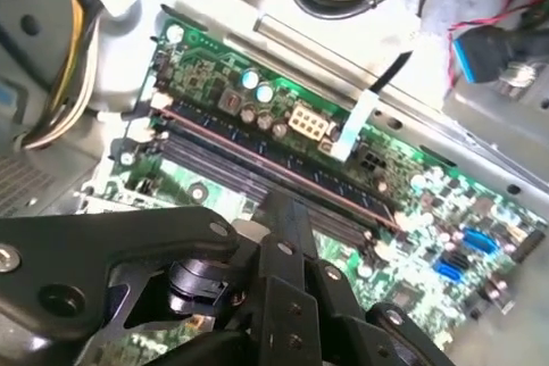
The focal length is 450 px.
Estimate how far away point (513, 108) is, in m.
0.18
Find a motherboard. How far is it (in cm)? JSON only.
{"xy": [424, 240], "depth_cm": 27.2}
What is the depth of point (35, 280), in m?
0.07
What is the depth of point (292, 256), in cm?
11.8
